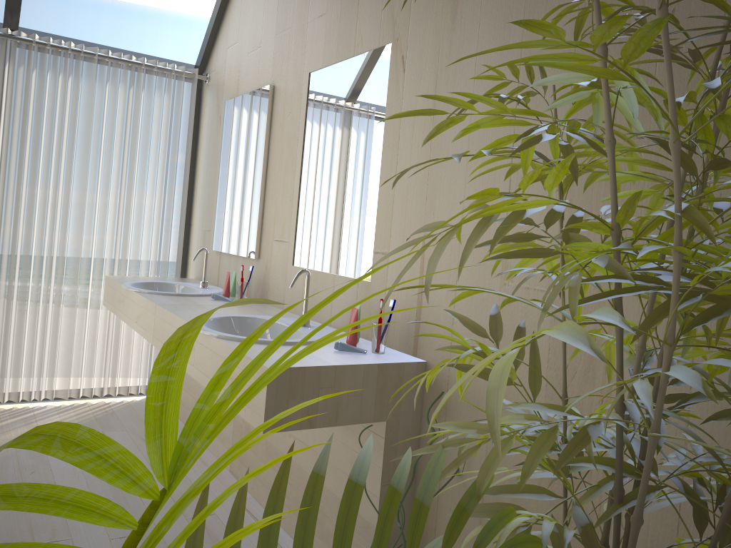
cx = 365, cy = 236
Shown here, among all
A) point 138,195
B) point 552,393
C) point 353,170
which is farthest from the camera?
point 138,195

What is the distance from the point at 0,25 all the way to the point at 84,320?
68.6 inches

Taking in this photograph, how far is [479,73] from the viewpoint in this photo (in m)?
1.85

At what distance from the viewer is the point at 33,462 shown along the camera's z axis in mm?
2831

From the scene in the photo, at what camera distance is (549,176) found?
23.4 inches

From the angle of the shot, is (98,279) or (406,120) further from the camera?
(98,279)

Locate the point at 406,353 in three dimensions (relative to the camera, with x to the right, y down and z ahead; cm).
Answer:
(13, 38, 205)

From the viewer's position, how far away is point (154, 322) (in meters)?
2.70

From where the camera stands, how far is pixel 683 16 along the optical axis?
1322 mm

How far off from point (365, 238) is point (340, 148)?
43 centimetres

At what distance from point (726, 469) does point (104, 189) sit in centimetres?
373

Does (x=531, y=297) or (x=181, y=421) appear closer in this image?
(x=531, y=297)

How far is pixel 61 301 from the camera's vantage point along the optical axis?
3.66 meters

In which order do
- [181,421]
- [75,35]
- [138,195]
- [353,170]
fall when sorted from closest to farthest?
1. [353,170]
2. [181,421]
3. [138,195]
4. [75,35]

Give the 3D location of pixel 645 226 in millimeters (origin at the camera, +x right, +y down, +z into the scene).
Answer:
(297, -10, 671)

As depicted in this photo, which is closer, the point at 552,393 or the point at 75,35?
the point at 552,393

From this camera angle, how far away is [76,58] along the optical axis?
368 centimetres

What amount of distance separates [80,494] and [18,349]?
3.87 meters

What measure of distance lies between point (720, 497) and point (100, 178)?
3.68 m

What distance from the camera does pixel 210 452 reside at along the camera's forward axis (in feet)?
10.3

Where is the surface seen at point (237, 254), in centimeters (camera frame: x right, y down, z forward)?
(-68, 10, 334)

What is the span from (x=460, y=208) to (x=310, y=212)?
983 millimetres

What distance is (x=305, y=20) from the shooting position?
2.89m
